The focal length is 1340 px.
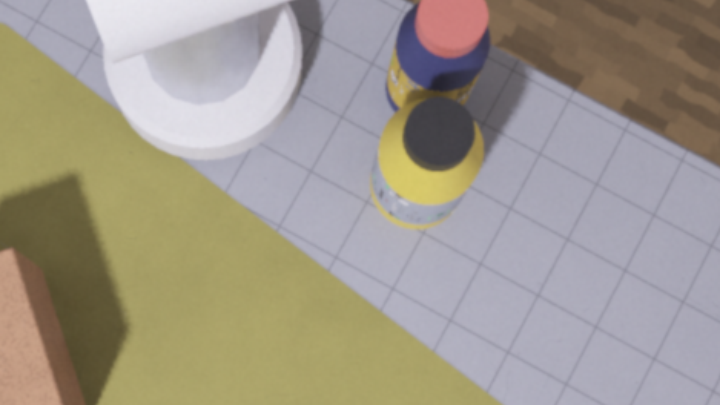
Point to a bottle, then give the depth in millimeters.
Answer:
(426, 163), 568 millimeters

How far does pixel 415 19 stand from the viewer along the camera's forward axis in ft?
1.950

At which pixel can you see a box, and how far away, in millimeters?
(9, 349), 581 millimeters

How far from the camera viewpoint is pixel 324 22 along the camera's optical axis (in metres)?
0.692

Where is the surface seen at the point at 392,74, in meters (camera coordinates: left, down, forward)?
(-0.015, -0.062, 0.647)

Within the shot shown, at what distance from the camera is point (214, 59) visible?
0.576 meters

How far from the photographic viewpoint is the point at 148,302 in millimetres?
660

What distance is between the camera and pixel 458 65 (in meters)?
0.595

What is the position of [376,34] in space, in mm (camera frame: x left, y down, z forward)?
(-9, -87, 693)

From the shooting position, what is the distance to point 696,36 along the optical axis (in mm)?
1496

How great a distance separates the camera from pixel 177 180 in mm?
673

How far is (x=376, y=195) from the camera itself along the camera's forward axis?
655mm
